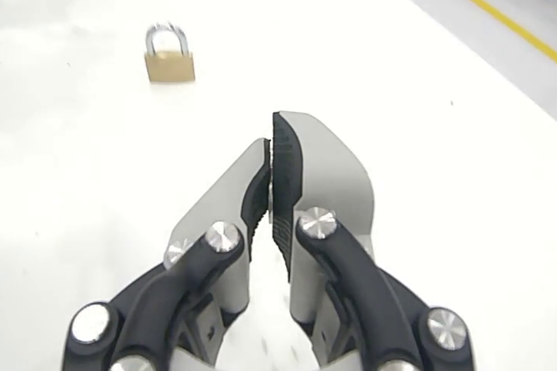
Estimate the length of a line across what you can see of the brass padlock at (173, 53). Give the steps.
Physical size ≈ 4.3 cm
Opposite edges: (146, 53), (190, 53)
Size in pixels = 190 − 146 = 44 px
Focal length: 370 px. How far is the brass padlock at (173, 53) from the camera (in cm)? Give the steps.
Depth = focal length × physical size / size in pixels = 370 × 4.3 / 44 = 36.2 cm
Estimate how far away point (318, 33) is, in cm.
43.3
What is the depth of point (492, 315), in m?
0.23
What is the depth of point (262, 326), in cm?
21.9
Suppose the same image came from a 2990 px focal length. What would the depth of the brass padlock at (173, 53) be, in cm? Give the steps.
Depth = focal length × physical size / size in pixels = 2990 × 4.3 / 44 = 292.2 cm
